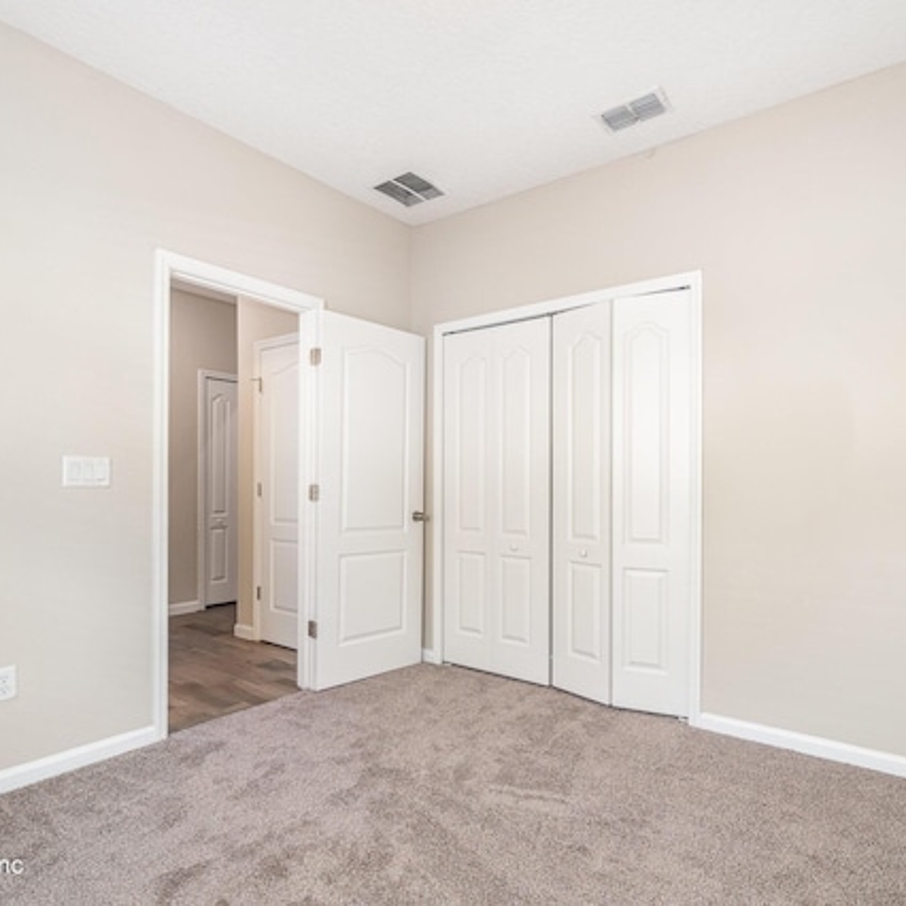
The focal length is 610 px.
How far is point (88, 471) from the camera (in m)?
2.615
